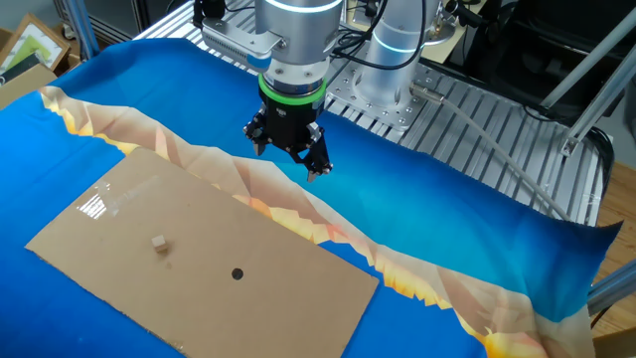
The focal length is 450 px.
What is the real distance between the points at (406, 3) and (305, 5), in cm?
54.3
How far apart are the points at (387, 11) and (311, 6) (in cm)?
56.3
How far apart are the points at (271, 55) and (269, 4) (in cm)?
6.1
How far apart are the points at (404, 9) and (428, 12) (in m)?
0.052
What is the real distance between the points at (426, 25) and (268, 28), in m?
0.588
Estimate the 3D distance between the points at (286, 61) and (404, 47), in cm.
56.5
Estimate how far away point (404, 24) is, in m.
0.964
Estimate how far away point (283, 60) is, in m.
0.518
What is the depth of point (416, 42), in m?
1.005
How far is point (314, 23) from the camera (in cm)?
48.6
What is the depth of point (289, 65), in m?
0.524
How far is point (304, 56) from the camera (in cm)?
51.3
